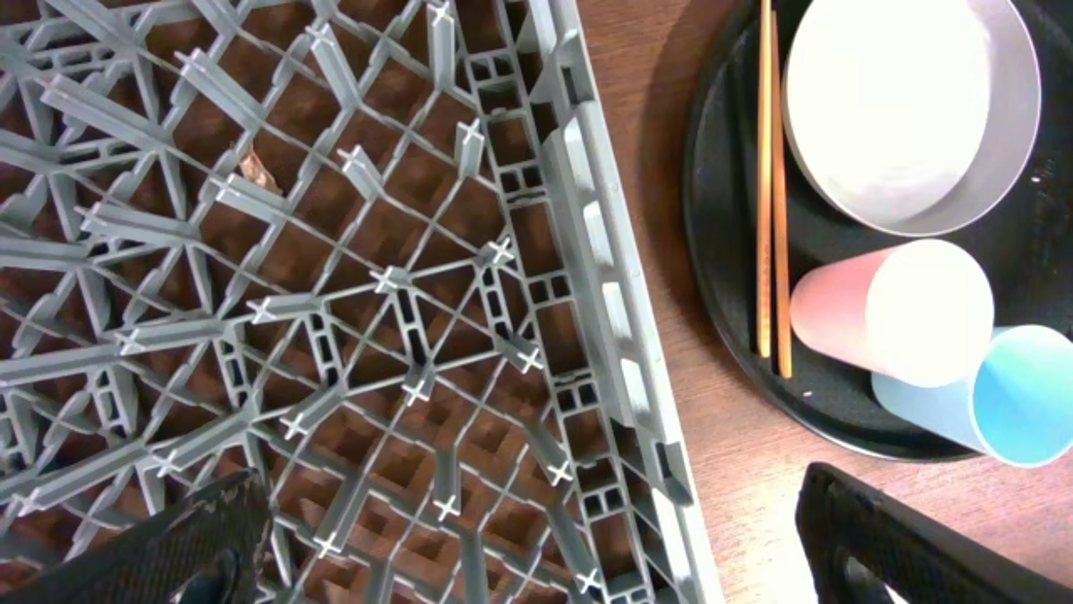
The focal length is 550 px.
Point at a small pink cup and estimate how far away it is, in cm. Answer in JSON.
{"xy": [892, 309], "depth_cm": 28.4}
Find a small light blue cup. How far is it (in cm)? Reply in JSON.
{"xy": [1000, 411], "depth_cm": 31.5}
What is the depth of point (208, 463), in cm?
30.2
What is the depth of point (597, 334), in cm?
30.8
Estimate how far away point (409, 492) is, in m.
0.330
